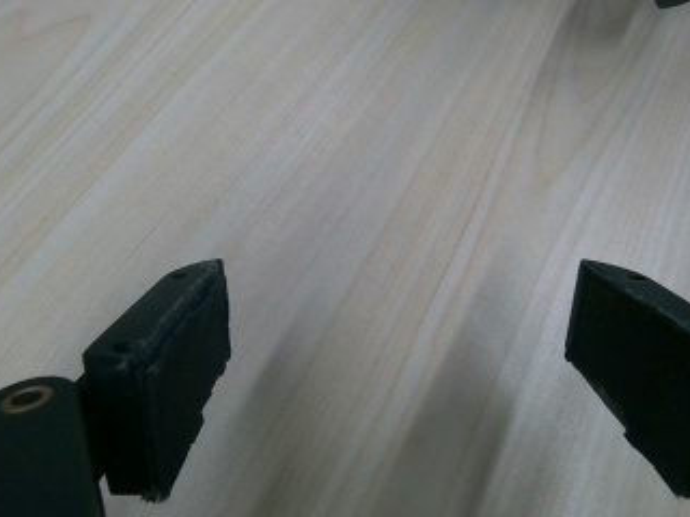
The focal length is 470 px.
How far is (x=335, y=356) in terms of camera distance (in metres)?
0.124

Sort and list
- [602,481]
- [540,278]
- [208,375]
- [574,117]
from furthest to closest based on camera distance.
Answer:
1. [574,117]
2. [540,278]
3. [602,481]
4. [208,375]

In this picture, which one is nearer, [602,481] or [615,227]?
[602,481]

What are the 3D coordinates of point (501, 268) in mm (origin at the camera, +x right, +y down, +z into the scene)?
(45, 3, 134)

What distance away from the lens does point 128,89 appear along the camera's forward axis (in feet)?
0.516

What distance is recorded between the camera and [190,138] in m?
0.150

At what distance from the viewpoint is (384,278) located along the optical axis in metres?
0.132

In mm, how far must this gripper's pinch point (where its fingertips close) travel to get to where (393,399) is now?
29

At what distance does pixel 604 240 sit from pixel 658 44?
0.089 meters

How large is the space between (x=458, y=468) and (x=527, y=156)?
0.097 meters

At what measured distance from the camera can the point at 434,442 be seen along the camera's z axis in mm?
115

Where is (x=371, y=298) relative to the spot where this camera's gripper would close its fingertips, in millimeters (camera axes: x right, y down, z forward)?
(-5, 4, 17)

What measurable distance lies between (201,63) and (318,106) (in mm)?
44

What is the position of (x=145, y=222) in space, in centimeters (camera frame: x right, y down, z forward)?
(-5.8, -1.0, 13.8)

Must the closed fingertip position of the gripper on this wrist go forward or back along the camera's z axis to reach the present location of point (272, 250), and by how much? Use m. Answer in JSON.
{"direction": "forward", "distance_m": 0.022}

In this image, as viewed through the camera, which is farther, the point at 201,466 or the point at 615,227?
the point at 615,227

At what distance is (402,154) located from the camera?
0.487ft

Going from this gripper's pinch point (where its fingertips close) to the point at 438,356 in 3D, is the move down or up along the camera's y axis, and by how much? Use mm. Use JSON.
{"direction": "down", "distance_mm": 19}

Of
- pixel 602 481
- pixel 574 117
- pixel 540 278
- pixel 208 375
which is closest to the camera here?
pixel 208 375

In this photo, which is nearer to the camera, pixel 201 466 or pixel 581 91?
pixel 201 466

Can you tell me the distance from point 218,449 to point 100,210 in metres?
0.078

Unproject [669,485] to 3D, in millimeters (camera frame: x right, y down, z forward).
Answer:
(47, 33, 66)

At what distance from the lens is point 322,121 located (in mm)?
153

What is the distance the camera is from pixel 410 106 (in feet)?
0.512

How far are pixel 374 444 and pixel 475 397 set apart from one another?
0.029 meters

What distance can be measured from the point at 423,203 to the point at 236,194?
0.057 metres

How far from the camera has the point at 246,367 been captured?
0.122 m
